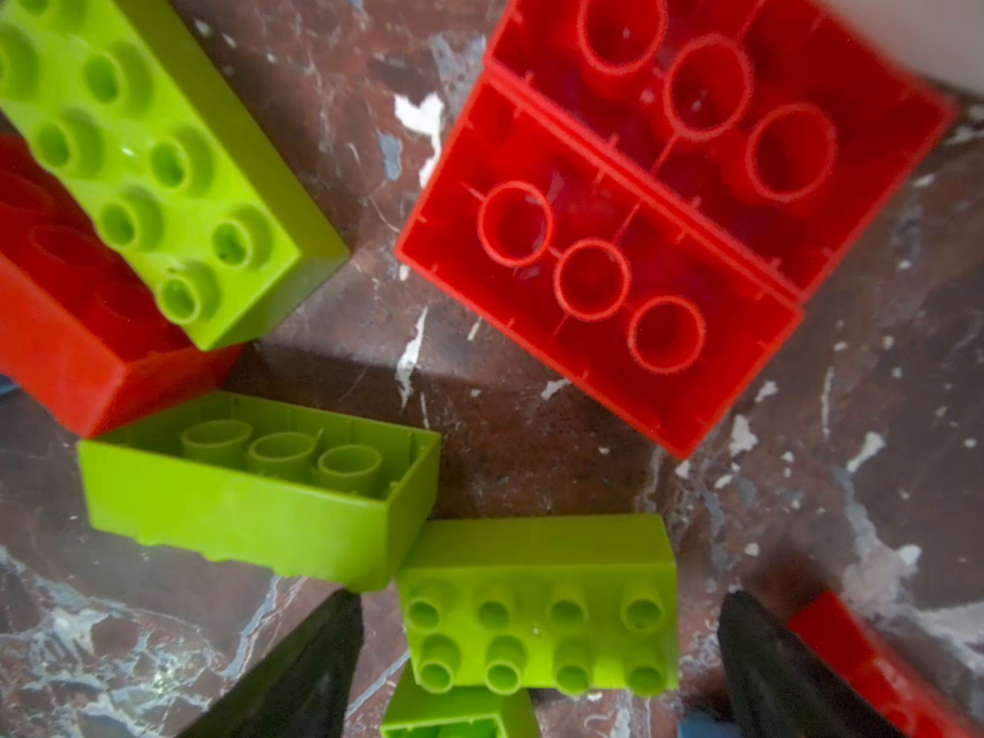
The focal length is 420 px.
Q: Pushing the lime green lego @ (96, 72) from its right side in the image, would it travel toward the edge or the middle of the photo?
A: the edge
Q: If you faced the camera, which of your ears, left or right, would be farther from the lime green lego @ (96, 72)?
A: left
